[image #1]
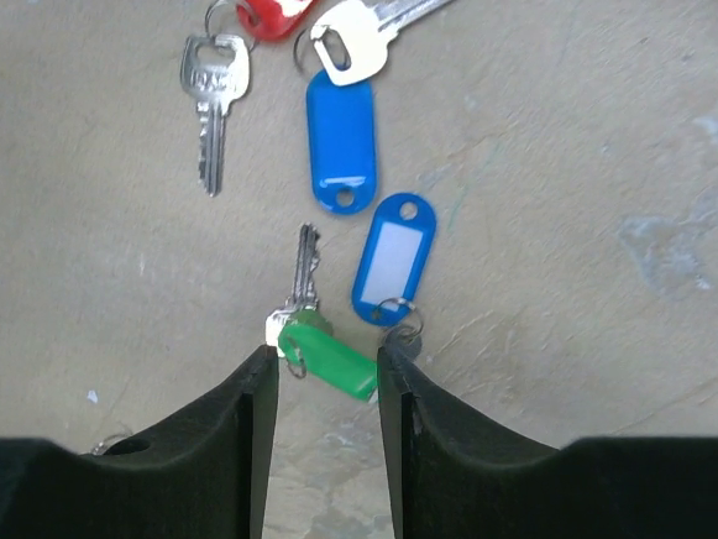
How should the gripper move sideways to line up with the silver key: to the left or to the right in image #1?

Left.

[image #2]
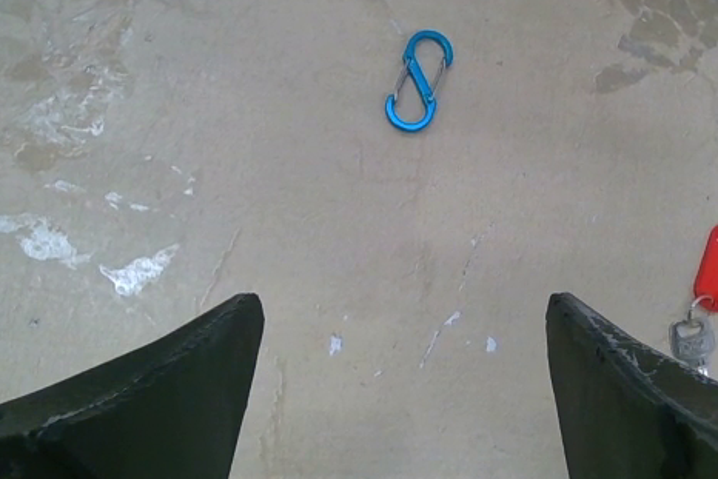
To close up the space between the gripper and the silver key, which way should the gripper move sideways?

Right.

